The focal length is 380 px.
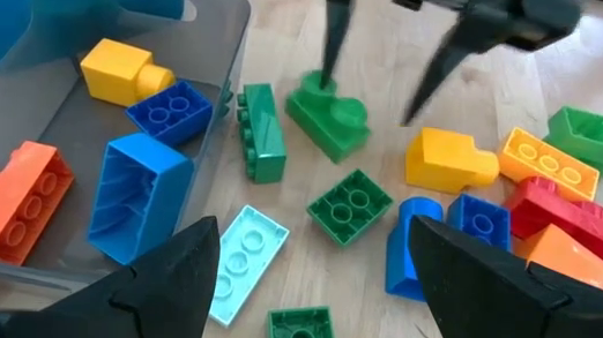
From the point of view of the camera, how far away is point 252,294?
214mm

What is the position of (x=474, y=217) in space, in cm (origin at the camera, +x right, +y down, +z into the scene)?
(10.8, 3.0, 24.1)

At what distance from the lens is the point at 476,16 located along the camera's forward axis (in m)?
0.222

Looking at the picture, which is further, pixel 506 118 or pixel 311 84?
pixel 506 118

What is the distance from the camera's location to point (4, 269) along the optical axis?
0.475ft

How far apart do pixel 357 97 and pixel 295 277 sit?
16.4cm

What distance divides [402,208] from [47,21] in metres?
0.268

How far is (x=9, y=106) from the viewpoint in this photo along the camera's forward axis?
0.216 metres

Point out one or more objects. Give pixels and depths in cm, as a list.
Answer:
- long green brick [261,130]: 24.3 cm
- pale cyan brick [246,254]: 21.5 cm

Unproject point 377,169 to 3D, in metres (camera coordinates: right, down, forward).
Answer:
(0.055, 0.000, 0.279)

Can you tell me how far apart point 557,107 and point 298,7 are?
0.855 feet

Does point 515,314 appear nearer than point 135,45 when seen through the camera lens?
Yes

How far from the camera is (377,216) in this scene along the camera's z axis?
0.235 m

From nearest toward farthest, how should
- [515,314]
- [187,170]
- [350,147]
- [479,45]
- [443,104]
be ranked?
[515,314]
[187,170]
[479,45]
[350,147]
[443,104]

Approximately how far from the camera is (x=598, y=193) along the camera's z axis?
301mm

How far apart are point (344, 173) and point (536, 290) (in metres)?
0.208

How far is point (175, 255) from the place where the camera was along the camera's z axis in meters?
0.078

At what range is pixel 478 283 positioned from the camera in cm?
7.7
